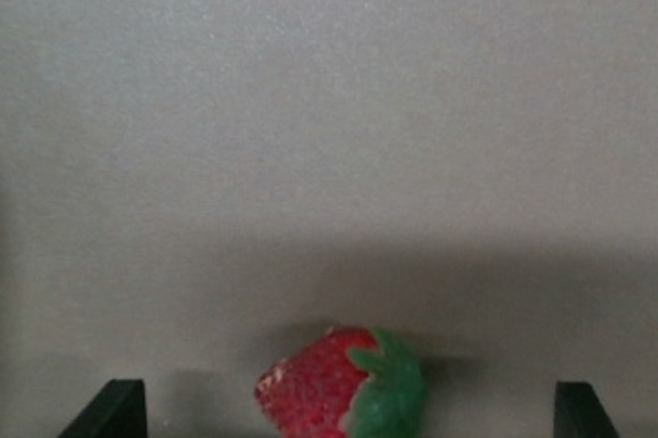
Is the strawberry near <343, 404> within a radius of 0.5 inches around the gripper fingertips? Reply YES or NO.
NO

